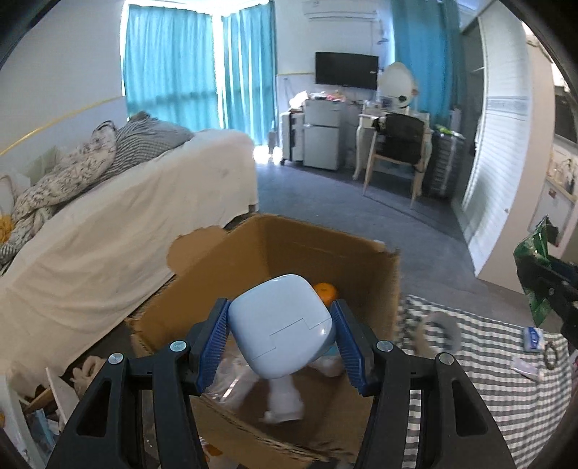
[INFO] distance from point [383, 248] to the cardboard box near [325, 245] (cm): 9
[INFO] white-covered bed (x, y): [126, 224]
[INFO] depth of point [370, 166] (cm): 166
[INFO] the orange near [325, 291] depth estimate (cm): 36
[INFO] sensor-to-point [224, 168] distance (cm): 117
